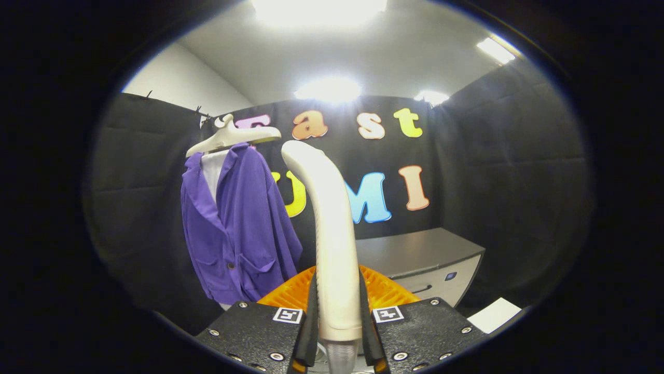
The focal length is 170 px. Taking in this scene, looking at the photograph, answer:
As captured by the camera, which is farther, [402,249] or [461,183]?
[461,183]

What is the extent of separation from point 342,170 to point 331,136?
0.26 m

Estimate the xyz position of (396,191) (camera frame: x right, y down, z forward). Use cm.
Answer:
(34.4, -1.6, 95.2)

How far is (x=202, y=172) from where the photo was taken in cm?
40.7

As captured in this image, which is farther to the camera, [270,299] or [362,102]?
[362,102]

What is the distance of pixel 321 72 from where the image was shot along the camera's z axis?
2280 mm

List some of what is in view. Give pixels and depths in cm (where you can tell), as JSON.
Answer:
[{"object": "white sheet", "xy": [495, 314]}, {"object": "cream hanger", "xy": [233, 136]}, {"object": "grey cabinet", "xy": [420, 254], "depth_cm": 44.4}, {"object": "purple jacket", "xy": [236, 228], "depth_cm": 38.1}, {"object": "cream garment steamer", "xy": [330, 228]}]

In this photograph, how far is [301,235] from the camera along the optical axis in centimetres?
90.9

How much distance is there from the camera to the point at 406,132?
1006 mm

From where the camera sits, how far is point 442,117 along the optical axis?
888mm

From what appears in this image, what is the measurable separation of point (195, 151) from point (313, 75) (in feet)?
9.89

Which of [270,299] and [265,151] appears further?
[265,151]

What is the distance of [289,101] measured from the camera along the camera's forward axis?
101.4 centimetres

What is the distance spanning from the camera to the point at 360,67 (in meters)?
2.14

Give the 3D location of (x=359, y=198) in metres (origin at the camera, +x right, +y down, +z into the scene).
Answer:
(0.126, 0.032, 0.942)

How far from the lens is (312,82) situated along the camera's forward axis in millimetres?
2599

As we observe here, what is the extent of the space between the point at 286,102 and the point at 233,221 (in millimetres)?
1042

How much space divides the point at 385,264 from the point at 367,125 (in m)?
0.95
